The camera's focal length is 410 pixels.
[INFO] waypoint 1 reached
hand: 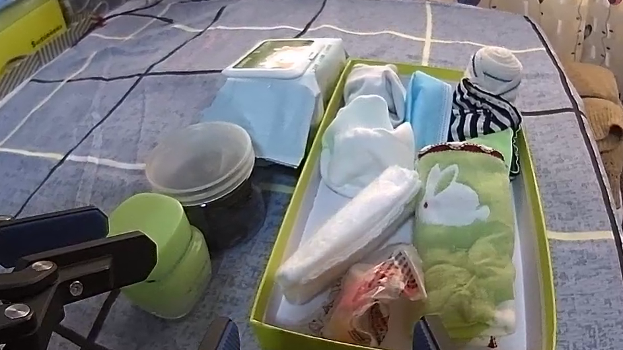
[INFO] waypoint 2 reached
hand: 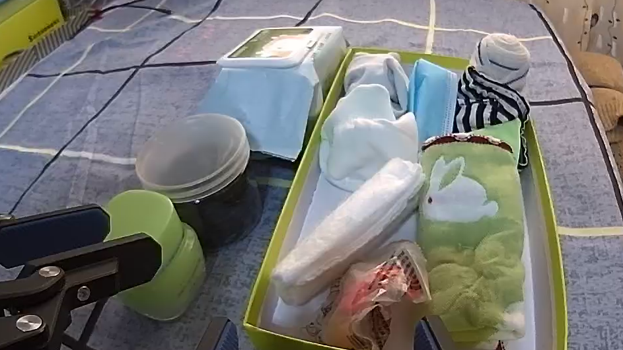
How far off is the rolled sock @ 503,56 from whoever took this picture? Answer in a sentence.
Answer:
In this image, the depth of the rolled sock @ 503,56 is roughly 25.5 centimetres.
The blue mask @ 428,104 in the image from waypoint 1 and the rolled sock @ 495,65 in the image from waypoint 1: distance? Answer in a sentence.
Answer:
The rolled sock @ 495,65 in the image from waypoint 1 lies at a distance from the blue mask @ 428,104 in the image from waypoint 1 of about 6.3 centimetres.
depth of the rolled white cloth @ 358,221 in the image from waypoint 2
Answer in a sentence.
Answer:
The estimated depth of the rolled white cloth @ 358,221 in the image from waypoint 2 from the camera is 20.0 centimetres.
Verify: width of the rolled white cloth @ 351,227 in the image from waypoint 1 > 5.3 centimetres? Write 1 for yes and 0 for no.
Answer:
0
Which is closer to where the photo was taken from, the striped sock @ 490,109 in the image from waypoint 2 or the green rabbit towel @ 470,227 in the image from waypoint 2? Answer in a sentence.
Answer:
Of the striped sock @ 490,109 in the image from waypoint 2 and the green rabbit towel @ 470,227 in the image from waypoint 2, the camera is closer to the green rabbit towel.
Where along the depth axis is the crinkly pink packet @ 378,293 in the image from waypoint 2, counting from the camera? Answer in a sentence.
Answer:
The crinkly pink packet @ 378,293 in the image from waypoint 2 lies at roughly 17.5 centimetres from the camera.
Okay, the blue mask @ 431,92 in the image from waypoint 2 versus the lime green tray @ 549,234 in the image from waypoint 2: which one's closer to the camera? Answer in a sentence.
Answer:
Checking the blue mask @ 431,92 in the image from waypoint 2 against the lime green tray @ 549,234 in the image from waypoint 2, the one with less depth is the lime green tray.
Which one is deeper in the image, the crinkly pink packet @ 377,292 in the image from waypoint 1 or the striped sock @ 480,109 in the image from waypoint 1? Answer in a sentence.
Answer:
Comparing the striped sock @ 480,109 in the image from waypoint 1 with the crinkly pink packet @ 377,292 in the image from waypoint 1, the object at greater depth is the striped sock.
